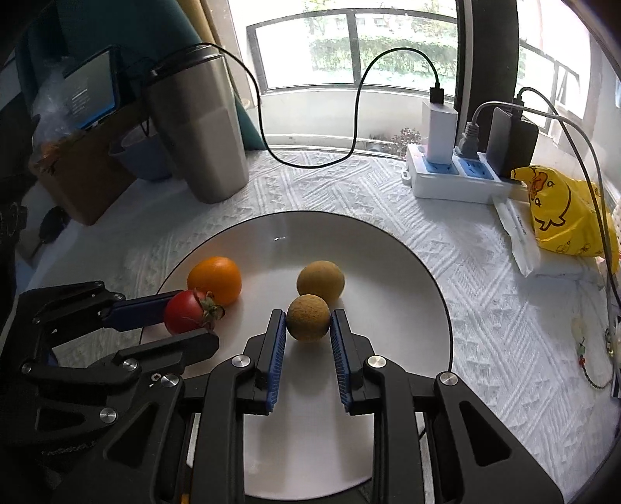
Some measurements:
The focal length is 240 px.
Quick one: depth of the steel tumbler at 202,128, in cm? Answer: 18.0 centimeters
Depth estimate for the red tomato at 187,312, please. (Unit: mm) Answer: 116 millimeters
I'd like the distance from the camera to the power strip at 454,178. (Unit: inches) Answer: 7.2 inches
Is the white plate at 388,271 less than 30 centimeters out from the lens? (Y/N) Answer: Y
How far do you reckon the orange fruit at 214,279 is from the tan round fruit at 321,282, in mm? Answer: 64 millimeters
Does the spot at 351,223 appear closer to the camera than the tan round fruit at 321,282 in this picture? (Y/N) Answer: N
